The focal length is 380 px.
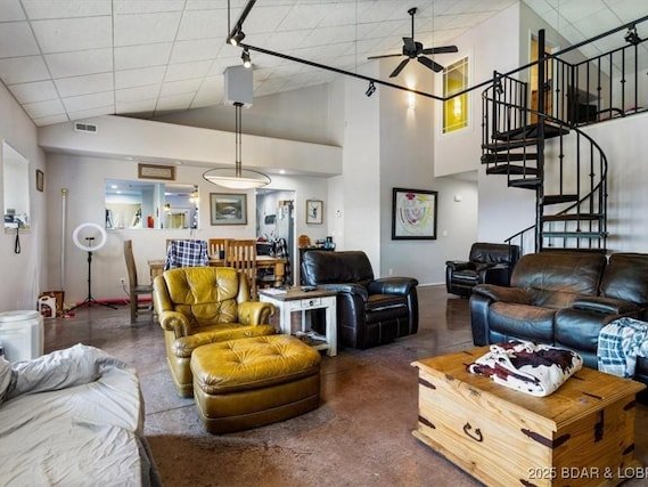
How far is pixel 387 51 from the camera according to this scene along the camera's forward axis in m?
6.99

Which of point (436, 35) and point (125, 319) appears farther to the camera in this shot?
point (436, 35)

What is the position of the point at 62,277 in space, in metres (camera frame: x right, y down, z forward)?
(-4.19, 0.55, 6.03)

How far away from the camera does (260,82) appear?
690 centimetres

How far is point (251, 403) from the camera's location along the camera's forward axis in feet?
7.36

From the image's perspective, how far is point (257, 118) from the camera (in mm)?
7675

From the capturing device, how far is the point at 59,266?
6.00m

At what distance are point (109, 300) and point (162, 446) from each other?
500cm

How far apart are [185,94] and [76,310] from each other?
3.68 m

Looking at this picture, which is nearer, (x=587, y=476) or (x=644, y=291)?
(x=587, y=476)

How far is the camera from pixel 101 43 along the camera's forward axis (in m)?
3.43

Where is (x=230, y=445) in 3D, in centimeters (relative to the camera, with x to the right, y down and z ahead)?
(-53, 113, 212)

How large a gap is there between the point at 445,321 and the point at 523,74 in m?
4.56

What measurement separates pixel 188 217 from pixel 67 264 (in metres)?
2.04

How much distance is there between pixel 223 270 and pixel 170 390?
1.11m

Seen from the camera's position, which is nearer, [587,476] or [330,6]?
[587,476]

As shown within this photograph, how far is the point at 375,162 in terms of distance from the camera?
24.4 feet

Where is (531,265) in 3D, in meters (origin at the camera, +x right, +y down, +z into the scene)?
(2.23, 0.23, 4.03)

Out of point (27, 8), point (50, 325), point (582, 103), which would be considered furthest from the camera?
point (582, 103)

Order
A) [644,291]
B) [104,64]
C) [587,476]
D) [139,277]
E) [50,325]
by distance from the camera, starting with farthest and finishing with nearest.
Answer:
[139,277] > [50,325] > [104,64] > [644,291] > [587,476]

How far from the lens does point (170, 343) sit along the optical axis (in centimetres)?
296

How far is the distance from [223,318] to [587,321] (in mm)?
2944

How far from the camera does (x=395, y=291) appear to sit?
4.11 meters
